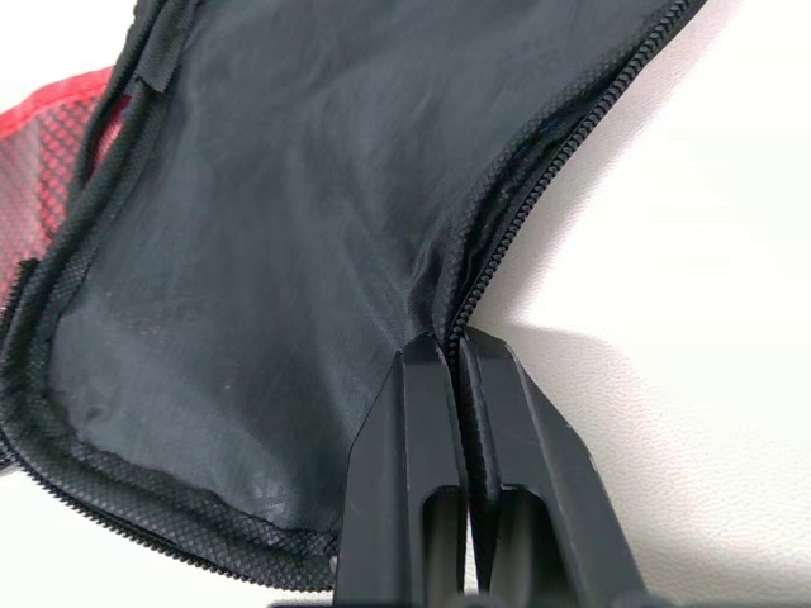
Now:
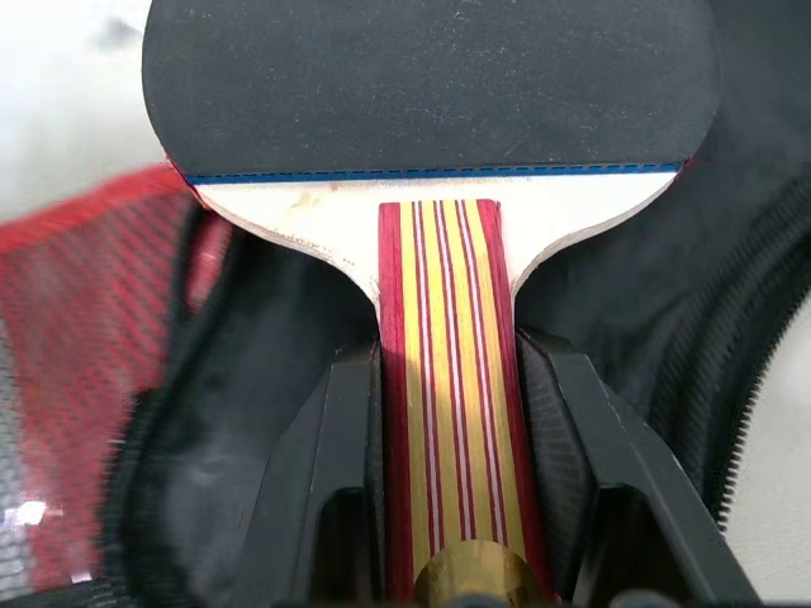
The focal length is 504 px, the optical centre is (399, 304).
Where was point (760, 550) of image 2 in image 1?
hidden
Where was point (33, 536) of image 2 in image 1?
out of view
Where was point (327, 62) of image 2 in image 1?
out of view
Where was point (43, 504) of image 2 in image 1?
out of view
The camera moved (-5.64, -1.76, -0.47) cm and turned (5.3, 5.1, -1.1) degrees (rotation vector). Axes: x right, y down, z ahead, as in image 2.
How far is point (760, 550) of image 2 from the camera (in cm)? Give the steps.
In image 1: hidden, so can't triangulate
Estimated depth ≈ 9.6 cm
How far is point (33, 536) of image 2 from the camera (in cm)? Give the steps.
In image 1: out of view, so can't triangulate
Estimated depth ≈ 11.9 cm
